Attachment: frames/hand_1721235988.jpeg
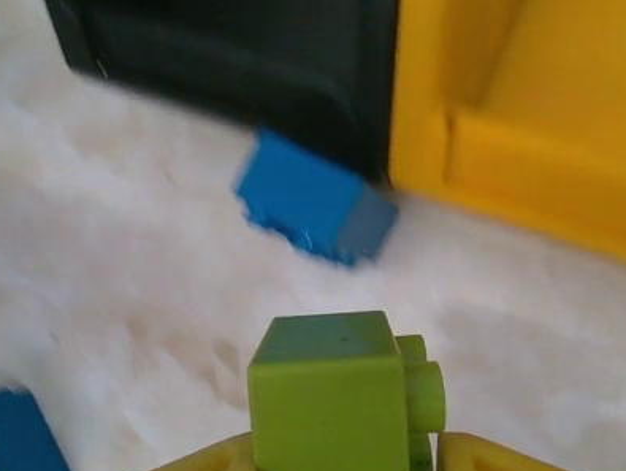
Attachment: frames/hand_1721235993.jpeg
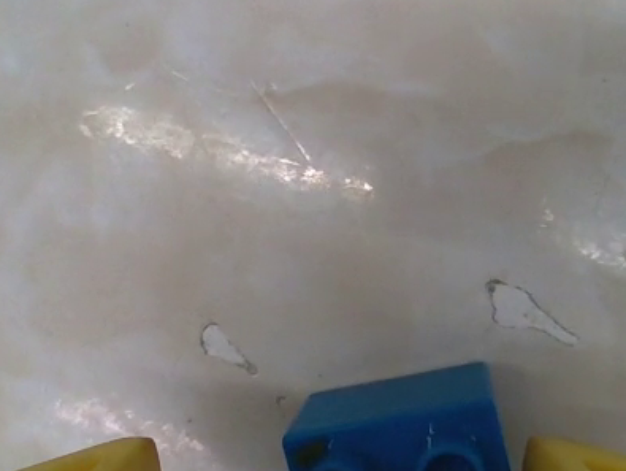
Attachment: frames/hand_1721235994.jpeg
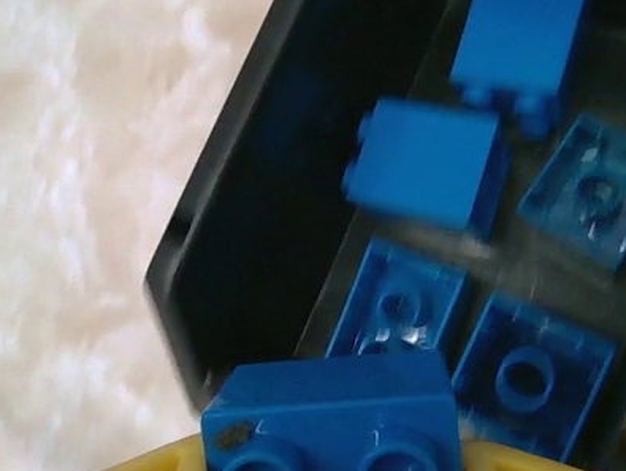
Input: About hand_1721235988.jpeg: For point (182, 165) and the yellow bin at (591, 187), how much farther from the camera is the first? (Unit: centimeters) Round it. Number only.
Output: 9
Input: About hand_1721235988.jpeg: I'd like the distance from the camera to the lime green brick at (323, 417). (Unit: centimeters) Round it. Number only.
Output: 8
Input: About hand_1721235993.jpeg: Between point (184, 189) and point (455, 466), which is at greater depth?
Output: point (184, 189)
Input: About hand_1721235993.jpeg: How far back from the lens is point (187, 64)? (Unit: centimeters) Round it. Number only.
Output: 11
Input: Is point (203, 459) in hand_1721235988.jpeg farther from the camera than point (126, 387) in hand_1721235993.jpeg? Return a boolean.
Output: false
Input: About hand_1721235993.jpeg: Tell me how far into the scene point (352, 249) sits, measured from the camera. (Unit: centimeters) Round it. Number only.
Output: 11
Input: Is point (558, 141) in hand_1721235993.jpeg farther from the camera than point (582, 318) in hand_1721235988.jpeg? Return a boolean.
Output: false
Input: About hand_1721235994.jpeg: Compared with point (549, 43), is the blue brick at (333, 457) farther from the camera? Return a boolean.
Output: false
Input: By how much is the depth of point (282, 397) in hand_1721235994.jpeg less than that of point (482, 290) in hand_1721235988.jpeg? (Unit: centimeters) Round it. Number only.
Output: 11
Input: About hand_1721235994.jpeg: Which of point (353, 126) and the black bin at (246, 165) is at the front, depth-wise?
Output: black bin at (246, 165)
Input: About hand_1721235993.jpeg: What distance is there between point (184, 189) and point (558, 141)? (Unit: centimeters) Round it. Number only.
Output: 6
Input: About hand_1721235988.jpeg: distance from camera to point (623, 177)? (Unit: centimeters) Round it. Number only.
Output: 14
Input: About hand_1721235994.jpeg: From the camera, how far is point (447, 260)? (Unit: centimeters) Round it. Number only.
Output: 21
